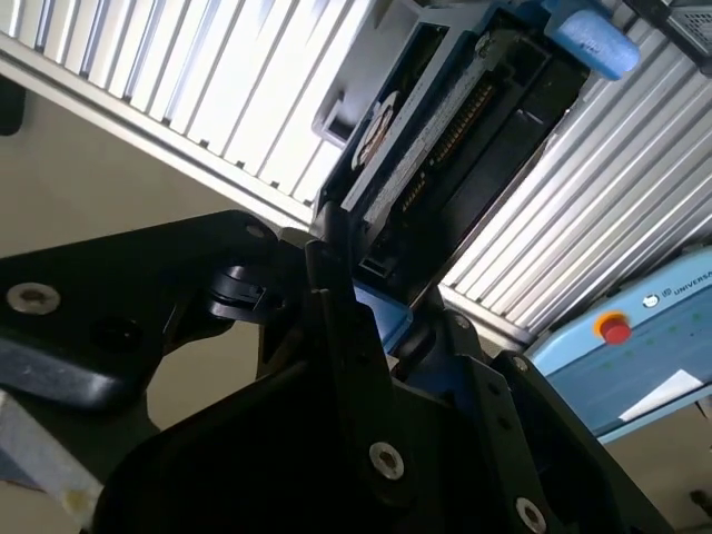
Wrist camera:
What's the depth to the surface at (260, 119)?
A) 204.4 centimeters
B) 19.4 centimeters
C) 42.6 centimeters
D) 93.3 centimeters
C)
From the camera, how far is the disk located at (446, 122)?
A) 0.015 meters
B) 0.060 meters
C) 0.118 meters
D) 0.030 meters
C)
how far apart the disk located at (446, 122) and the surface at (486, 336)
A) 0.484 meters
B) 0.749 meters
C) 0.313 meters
A)
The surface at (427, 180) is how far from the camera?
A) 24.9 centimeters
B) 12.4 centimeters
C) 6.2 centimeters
B)
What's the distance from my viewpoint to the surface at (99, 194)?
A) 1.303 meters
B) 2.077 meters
A)
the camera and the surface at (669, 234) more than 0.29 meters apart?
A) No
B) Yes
B)
